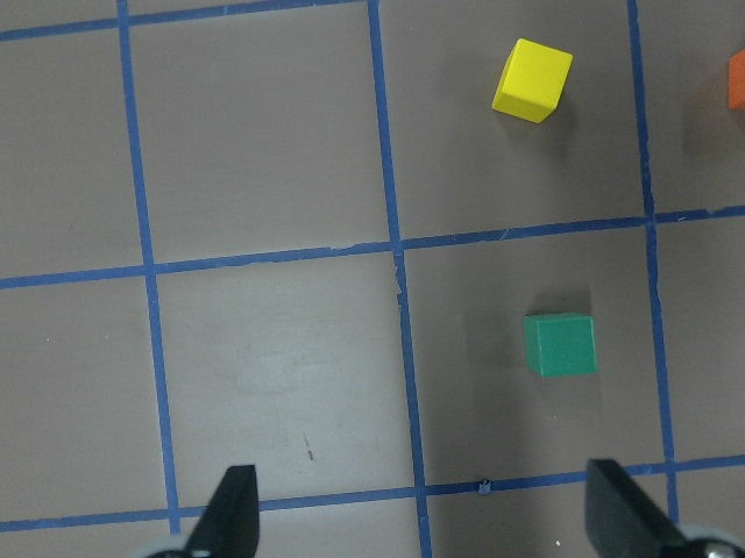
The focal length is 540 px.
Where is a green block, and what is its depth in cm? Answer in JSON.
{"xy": [560, 340], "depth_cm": 46.4}
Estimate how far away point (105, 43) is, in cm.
51.5
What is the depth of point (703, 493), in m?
0.517
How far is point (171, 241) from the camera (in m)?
0.518
